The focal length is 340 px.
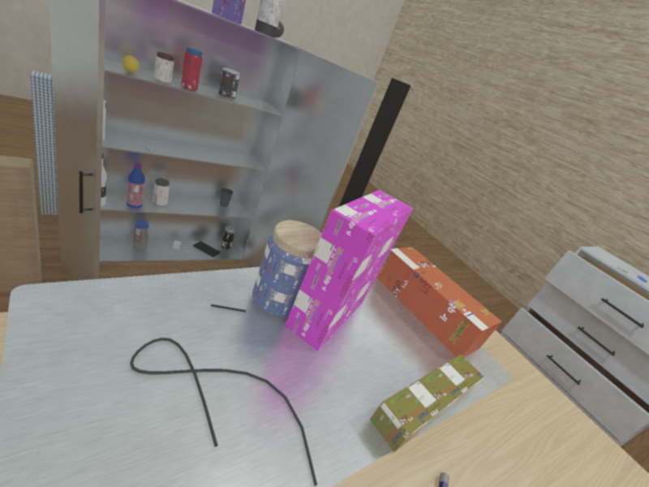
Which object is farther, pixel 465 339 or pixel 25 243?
pixel 25 243

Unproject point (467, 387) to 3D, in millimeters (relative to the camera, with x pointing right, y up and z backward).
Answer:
(195, -196, -462)

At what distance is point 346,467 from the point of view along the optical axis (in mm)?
355

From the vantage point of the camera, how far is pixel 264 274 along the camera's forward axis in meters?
0.477

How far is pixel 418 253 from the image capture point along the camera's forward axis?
689 millimetres

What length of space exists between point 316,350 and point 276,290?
100 mm

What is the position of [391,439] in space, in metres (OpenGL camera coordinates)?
(0.076, -0.224, -0.387)

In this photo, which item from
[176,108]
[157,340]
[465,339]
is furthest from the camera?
[176,108]

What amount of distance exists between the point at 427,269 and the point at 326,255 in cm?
29.8

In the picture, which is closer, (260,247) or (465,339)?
(465,339)

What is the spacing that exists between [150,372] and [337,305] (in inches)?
8.75

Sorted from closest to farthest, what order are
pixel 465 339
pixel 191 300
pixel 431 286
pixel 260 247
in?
pixel 191 300, pixel 465 339, pixel 431 286, pixel 260 247

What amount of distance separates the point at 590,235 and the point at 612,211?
20.1 centimetres

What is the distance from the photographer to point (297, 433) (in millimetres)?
367

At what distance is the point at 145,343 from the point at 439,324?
0.452 m

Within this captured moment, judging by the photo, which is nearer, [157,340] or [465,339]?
[157,340]

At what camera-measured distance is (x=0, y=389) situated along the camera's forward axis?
306 millimetres

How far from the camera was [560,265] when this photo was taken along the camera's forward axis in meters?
1.448

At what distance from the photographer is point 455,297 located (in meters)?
0.590

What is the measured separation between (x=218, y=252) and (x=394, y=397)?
67.57 inches

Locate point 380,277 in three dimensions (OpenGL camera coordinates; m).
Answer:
(0.113, -0.070, -0.687)

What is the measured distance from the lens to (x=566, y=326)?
1480 millimetres

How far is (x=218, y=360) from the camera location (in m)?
0.407
